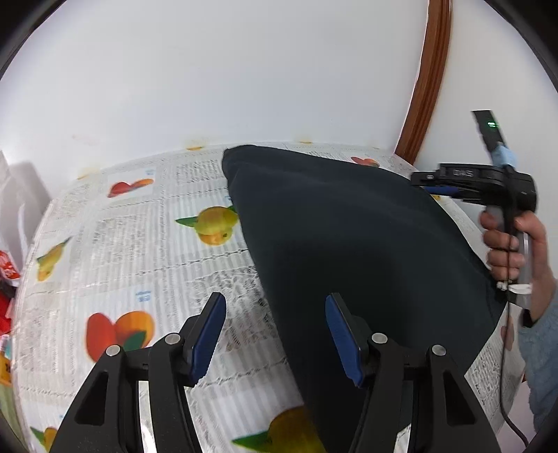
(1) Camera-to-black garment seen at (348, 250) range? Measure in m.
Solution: 0.164
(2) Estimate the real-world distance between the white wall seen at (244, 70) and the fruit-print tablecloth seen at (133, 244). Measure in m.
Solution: 0.351
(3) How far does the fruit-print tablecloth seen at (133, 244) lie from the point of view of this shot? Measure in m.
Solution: 0.209
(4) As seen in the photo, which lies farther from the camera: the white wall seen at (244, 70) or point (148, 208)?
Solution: white wall seen at (244, 70)
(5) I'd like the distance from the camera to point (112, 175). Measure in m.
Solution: 0.296
